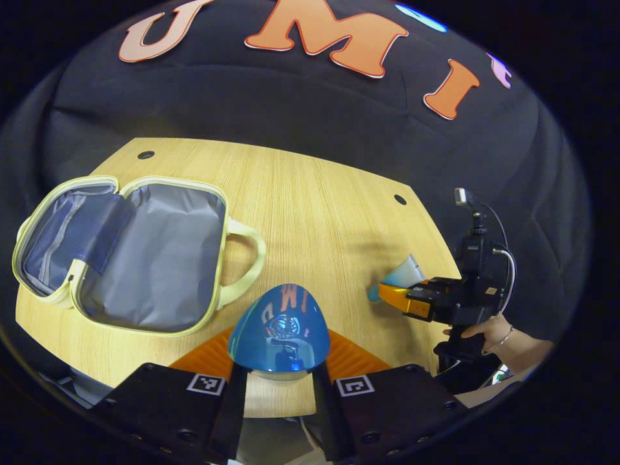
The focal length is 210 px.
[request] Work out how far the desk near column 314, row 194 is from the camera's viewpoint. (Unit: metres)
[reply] about 0.544m
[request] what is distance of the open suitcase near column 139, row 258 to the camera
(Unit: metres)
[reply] about 0.268m
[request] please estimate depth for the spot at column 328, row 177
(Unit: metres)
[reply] about 0.629m
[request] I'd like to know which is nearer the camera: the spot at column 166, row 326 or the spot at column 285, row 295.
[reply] the spot at column 285, row 295
